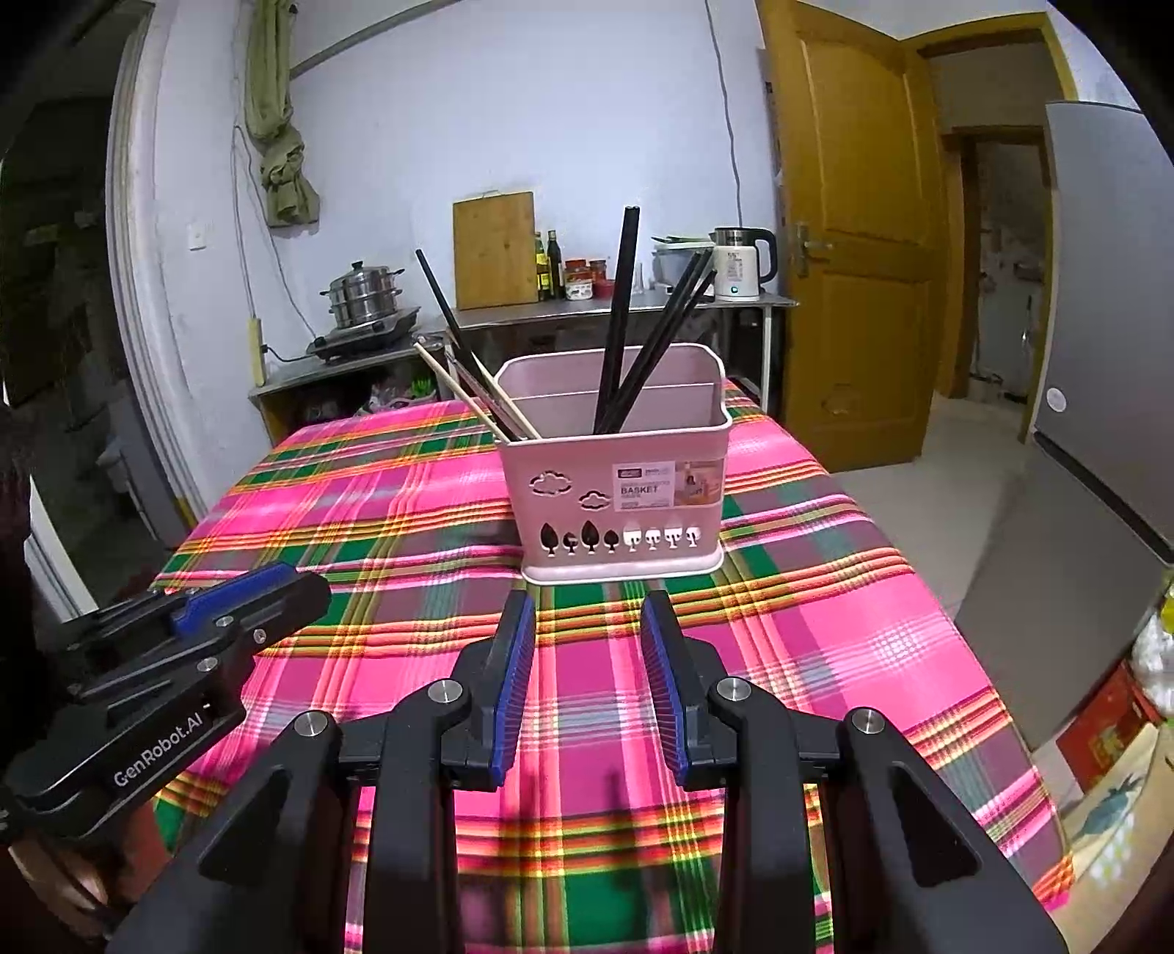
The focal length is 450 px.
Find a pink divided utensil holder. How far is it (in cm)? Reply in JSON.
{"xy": [629, 505], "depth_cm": 28.9}
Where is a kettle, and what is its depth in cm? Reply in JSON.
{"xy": [739, 279], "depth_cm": 122.0}
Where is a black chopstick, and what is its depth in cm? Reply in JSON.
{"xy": [625, 263], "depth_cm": 21.7}
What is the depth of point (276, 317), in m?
1.334
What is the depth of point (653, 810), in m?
0.174
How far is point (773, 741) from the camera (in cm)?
6.4
